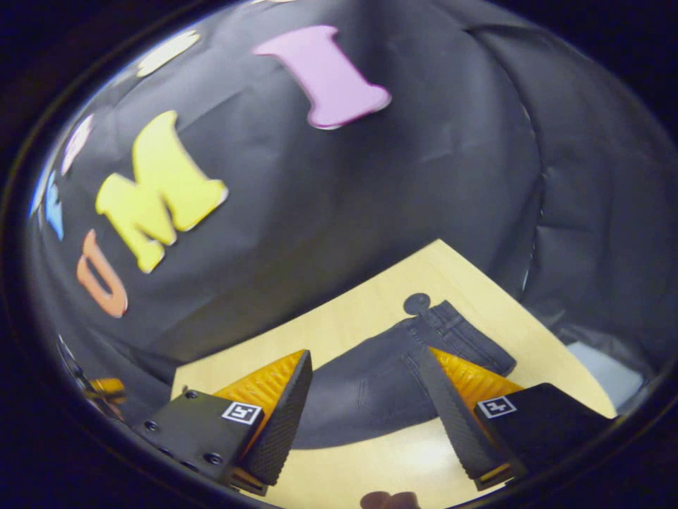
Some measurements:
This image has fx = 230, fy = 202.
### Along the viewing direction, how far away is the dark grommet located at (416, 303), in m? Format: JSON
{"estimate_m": 0.406}

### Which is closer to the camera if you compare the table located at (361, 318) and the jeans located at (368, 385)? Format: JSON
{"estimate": "jeans"}

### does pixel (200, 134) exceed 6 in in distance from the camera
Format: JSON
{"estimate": true}

